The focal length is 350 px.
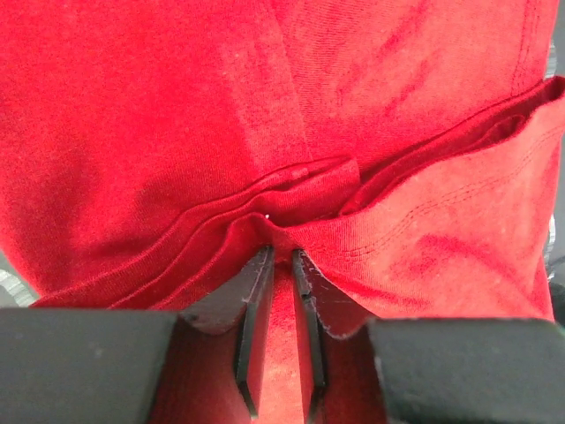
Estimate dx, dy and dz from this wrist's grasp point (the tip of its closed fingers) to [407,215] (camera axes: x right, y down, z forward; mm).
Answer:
(58, -19, 6)

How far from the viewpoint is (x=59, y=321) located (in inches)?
1.32

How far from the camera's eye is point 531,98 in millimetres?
164

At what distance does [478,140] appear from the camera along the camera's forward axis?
16.2 centimetres

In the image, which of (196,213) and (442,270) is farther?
(442,270)

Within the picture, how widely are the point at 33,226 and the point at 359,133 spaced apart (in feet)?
0.415

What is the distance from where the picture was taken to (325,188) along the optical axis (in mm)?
142

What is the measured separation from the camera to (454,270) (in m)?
0.174

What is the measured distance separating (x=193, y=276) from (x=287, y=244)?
0.039 meters

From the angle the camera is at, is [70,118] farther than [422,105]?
No

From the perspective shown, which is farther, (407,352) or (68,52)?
(68,52)

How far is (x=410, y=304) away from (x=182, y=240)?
4.44 inches

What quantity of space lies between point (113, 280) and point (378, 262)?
10.8cm

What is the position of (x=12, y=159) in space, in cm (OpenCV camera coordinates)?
(-8.7, -1.8, 10.9)

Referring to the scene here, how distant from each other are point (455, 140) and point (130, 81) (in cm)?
13.8

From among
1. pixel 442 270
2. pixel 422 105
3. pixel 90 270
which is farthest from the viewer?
pixel 442 270

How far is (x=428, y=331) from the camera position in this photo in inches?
1.30

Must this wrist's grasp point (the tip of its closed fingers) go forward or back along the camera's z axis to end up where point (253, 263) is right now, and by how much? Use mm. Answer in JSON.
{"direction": "back", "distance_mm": 28}

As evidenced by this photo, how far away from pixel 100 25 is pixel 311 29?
6.9 centimetres

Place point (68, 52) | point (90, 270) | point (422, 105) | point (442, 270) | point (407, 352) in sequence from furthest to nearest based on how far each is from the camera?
1. point (442, 270)
2. point (422, 105)
3. point (90, 270)
4. point (68, 52)
5. point (407, 352)

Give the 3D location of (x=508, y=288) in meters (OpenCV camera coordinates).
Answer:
(0.126, 0.041, 0.192)

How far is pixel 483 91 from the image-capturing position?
0.158 metres

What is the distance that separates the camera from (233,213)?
5.20 inches

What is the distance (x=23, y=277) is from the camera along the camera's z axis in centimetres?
12.3

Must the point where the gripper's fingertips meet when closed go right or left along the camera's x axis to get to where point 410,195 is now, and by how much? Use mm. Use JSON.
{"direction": "right", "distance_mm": 58}

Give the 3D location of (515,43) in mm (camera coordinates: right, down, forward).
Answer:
(105, -78, 154)

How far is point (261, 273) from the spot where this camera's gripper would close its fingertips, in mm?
36
